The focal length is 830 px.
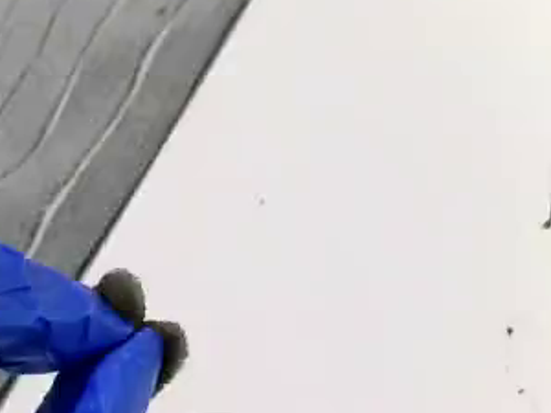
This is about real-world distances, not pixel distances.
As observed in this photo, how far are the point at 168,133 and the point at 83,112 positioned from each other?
1.11 inches

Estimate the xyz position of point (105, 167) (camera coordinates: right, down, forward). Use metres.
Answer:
(-0.044, -0.010, 0.214)

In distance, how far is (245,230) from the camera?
7.44 inches

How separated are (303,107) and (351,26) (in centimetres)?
2.2

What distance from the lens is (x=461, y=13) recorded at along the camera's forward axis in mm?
183

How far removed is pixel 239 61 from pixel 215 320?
6.7 centimetres

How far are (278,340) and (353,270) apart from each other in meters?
0.021

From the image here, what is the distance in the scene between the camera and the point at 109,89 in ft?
0.731

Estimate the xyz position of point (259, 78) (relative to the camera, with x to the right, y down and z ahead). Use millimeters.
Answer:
(-4, -31, 205)

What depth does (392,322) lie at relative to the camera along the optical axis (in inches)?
6.36

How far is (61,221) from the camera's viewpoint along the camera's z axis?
21.2 cm

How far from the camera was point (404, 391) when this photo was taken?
0.154m

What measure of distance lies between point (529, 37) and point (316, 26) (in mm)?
52

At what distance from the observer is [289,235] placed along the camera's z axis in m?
0.182

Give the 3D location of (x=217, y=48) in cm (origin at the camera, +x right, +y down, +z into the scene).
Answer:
(-1.5, -4.0, 21.4)

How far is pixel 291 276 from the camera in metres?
0.178

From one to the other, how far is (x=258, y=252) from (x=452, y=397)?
2.18 inches

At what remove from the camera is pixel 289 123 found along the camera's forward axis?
0.195 meters
